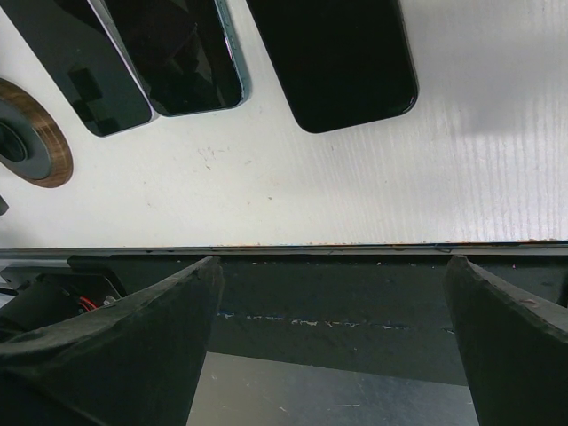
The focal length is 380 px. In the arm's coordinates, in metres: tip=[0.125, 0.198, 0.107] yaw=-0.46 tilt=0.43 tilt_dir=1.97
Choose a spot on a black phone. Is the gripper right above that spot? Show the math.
Black phone: at (334, 40)
Spot straight below the gripper: (390, 159)
Error right in the image ~ -0.031 m
Error up in the image ~ 0.064 m
Image right, in the arm's axes = (cos(yaw), sin(yaw)) = (cos(-0.46), sin(-0.46)) = (0.896, -0.444)
Image up, in the arm's axes = (-sin(yaw), cos(yaw)) = (0.444, 0.896)
Move = error right * image right + error up * image up = -0.031 * (0.896, -0.444) + 0.064 * (0.444, 0.896) = (0.001, 0.071) m
Goal = tip + move = (0.125, 0.198) + (0.001, 0.071) = (0.126, 0.269) m
Length of the move = sqrt(0.001**2 + 0.071**2) = 0.071 m
Lined up (within 0.02 m)? 0.071 >= 0.02, so no
